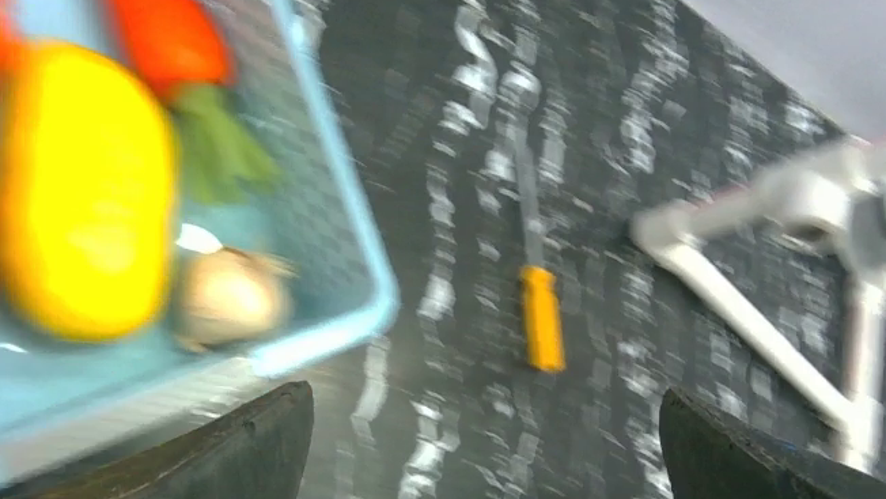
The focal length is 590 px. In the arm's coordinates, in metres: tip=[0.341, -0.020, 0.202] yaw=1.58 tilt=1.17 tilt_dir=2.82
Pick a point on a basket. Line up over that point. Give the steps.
Basket: pixel (362, 252)
Going straight down, the gripper lands at: (261, 412)
Error right in the image: about 0.013 m
Error up in the image: about 0.066 m
Image right, in the arm's axes = (cos(yaw), sin(yaw)) = (cos(1.58), sin(1.58)) = (-0.009, 1.000)
Image up, in the arm's axes = (-sin(yaw), cos(yaw)) = (-1.000, -0.009)
Move = error right * image right + error up * image up = 0.013 * (-0.009, 1.000) + 0.066 * (-1.000, -0.009) = (-0.066, 0.012) m
Target = tip + move = (0.341, -0.020) + (-0.066, 0.012) = (0.275, -0.008) m
Length of the move = sqrt((-0.066)^2 + 0.012^2) = 0.067 m
Already lined up (within 0.02 m)? 0.067 >= 0.02, so no
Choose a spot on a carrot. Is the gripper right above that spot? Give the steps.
Carrot: pixel (171, 34)
Going straight down, the gripper lands at: (261, 412)
Error right in the image: about -0.064 m
Error up in the image: about 0.162 m
Image right, in the arm's axes = (cos(yaw), sin(yaw)) = (cos(1.58), sin(1.58)) = (-0.009, 1.000)
Image up, in the arm's axes = (-sin(yaw), cos(yaw)) = (-1.000, -0.009)
Move = error right * image right + error up * image up = -0.064 * (-0.009, 1.000) + 0.162 * (-1.000, -0.009) = (-0.161, -0.065) m
Target = tip + move = (0.341, -0.020) + (-0.161, -0.065) = (0.180, -0.085) m
Length of the move = sqrt((-0.161)^2 + (-0.065)^2) = 0.174 m
Lined up (within 0.02 m)? 0.174 >= 0.02, so no
